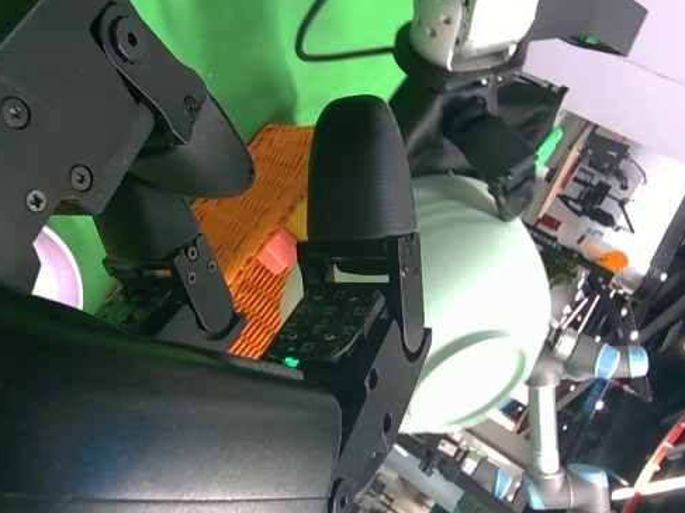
How far away does the basket at (256, 231) sit from the point where this was shot, in centimetres? A rough figure will do. Use a full sentence. -> The basket at (256, 231) is at a depth of 39 centimeters.
Give me the direct distance from pixel (110, 82) to the basket at (256, 231). In centimetres, please. A rough figure will do. Use a full sentence. -> The distance separating pixel (110, 82) and the basket at (256, 231) is roughly 32 centimeters.
Length of the straight line joining pixel (484, 18) and pixel (575, 510), in centimetres? A rough figure will do. Use a full sentence. -> Between pixel (484, 18) and pixel (575, 510), the distance is 166 centimeters.
Is the camera closer to pixel (575, 510) than to pixel (390, 17)? Reply YES or NO. -> NO
Camera distance of pixel (110, 82), in centimetres? A rough figure will do. Use a full sentence. -> Seen from the camera, pixel (110, 82) lies at a depth of 7 centimeters.
Say the depth of pixel (609, 346). In centimetres, please. A rough figure will do. Use a full sentence. -> The camera sees pixel (609, 346) at a depth of 119 centimeters.
At what distance from the camera does pixel (484, 18) appear, in centimetres? A rough figure will do. Use a full sentence. -> The distance from the camera to pixel (484, 18) is 32 centimeters.
